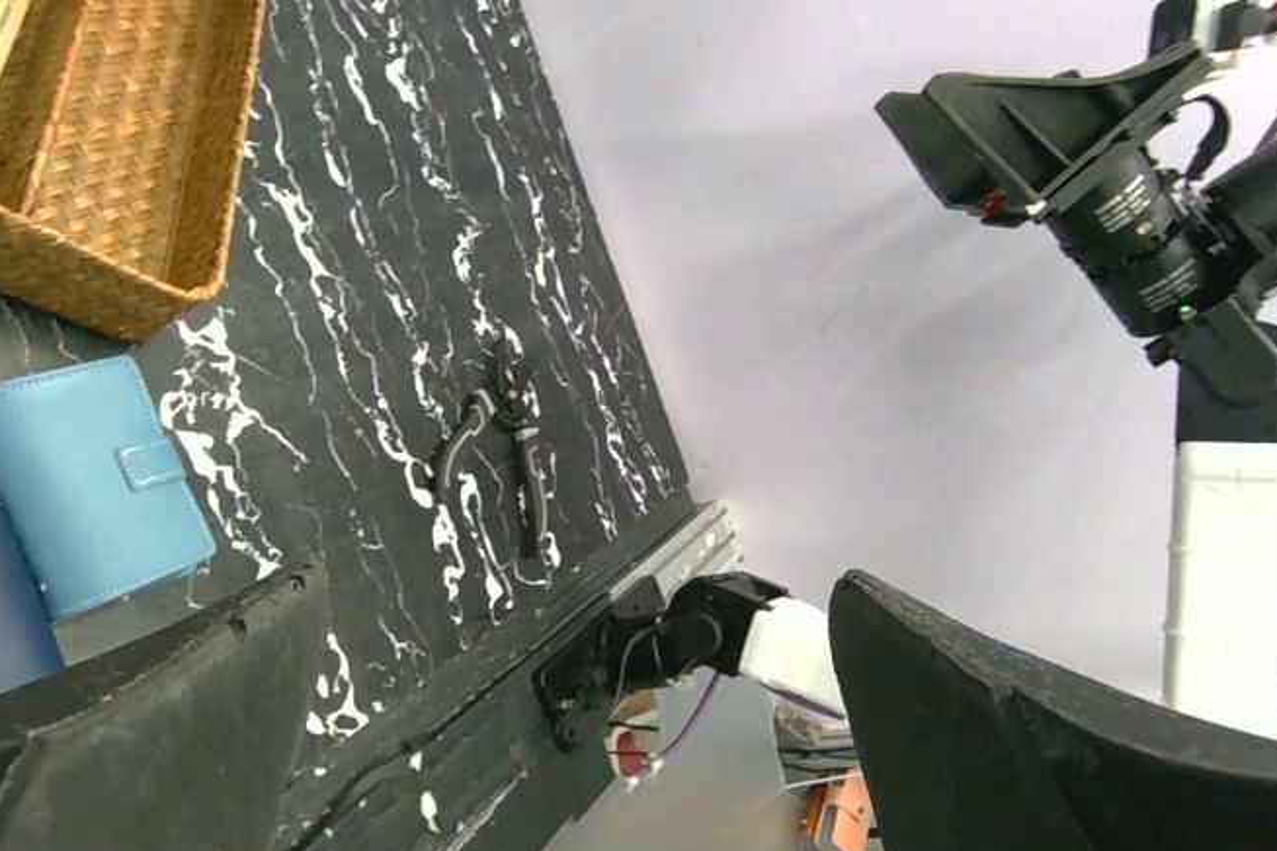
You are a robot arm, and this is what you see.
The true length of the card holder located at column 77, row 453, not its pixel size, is 0.103 m.
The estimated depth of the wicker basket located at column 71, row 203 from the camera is 0.422 m.
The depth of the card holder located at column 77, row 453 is 0.372 m.
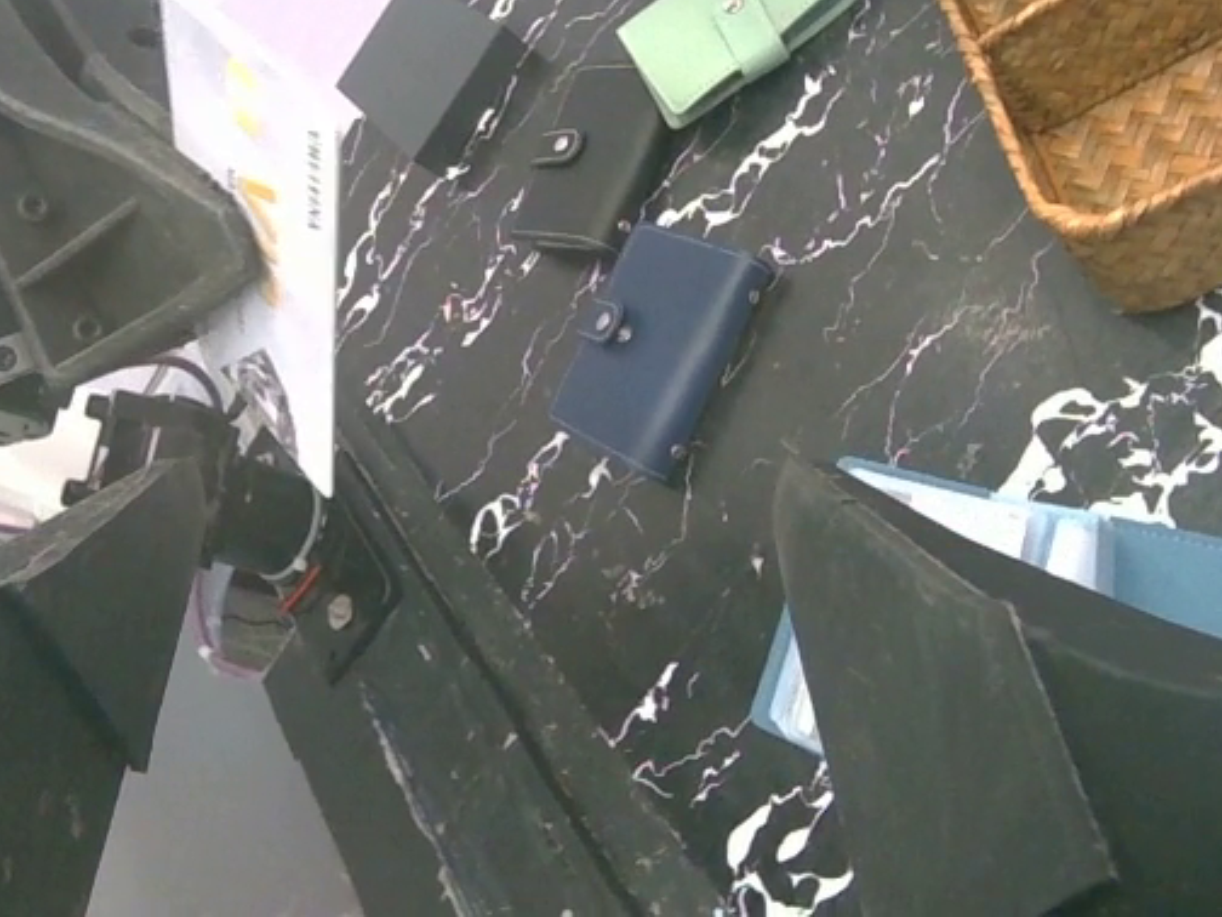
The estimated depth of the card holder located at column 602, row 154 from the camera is 0.538 m.
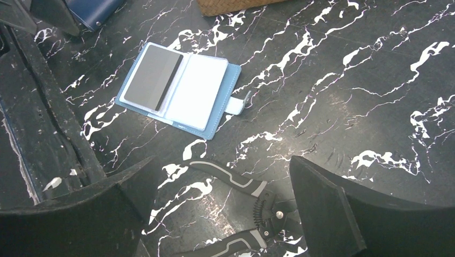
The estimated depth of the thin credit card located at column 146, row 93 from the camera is 0.310 m.
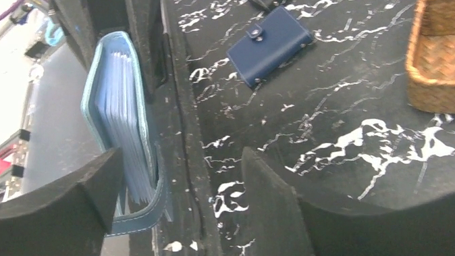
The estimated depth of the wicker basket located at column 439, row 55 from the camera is 0.288 m.
